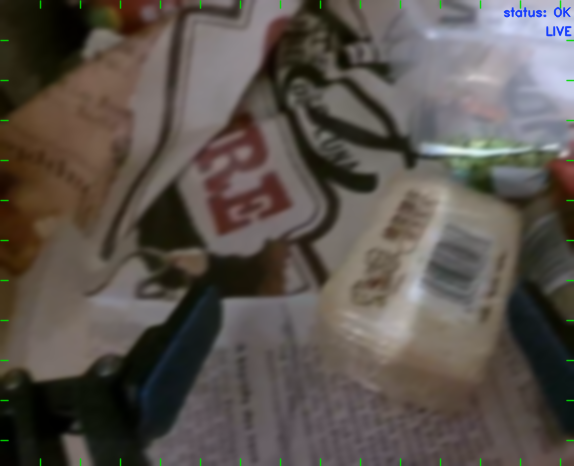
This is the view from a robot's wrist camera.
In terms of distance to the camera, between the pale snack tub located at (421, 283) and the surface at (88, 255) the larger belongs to the surface at (88, 255).
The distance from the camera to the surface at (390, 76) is 23 cm.
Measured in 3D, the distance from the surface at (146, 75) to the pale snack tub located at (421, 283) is 17 cm.
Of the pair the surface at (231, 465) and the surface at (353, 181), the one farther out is the surface at (353, 181).
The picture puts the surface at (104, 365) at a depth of 8 cm.
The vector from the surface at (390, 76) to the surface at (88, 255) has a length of 21 cm.
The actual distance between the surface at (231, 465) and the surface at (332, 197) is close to 13 cm.
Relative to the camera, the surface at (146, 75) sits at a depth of 18 cm.
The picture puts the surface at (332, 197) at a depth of 18 cm.
